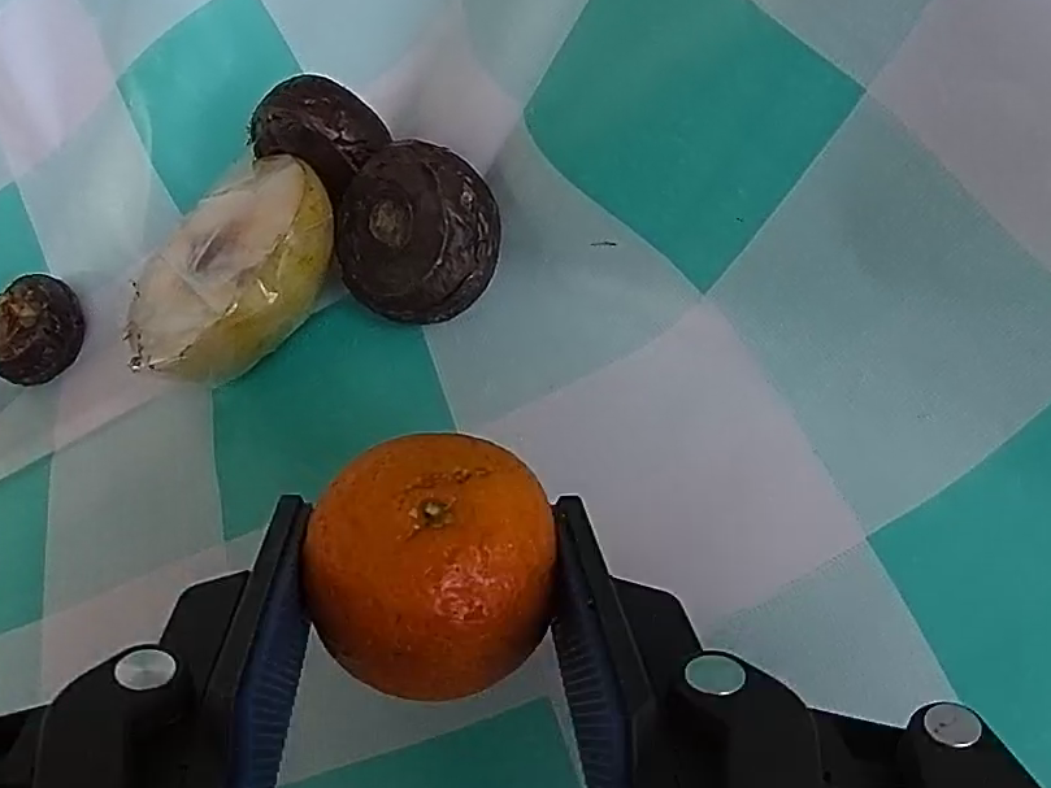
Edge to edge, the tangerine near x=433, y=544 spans 3.3cm.
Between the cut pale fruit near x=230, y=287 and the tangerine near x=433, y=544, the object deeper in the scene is the cut pale fruit.
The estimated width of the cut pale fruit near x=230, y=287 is 5.7cm.
